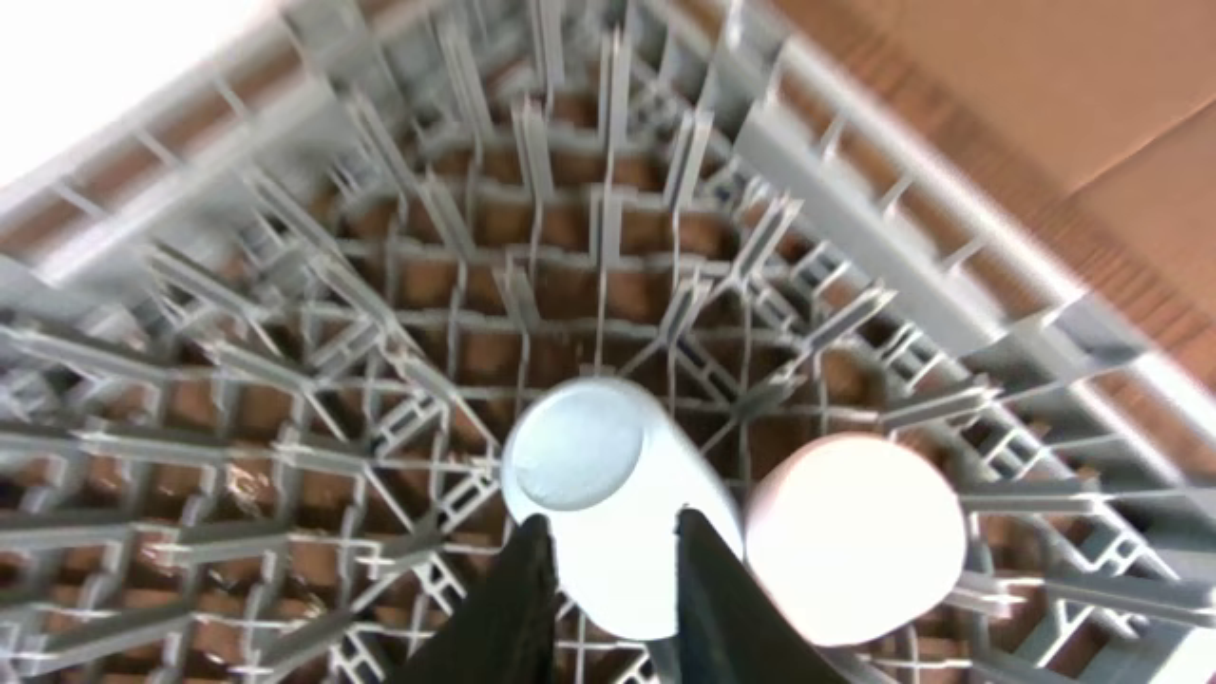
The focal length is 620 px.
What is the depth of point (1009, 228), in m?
0.249
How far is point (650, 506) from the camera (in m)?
0.194
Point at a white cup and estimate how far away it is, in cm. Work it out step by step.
Position in the image: (855, 534)
Opposite edges: (795, 452), (914, 617)
Span in pixels = √((914 − 795)² + (617 − 452)²) = 203 px
Actual span ≈ 6.1 cm
Distance from the camera = focal length × actual span ÷ span in pixels = 620 × 6.1 ÷ 203 = 18.6 cm
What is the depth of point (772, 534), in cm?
20.0
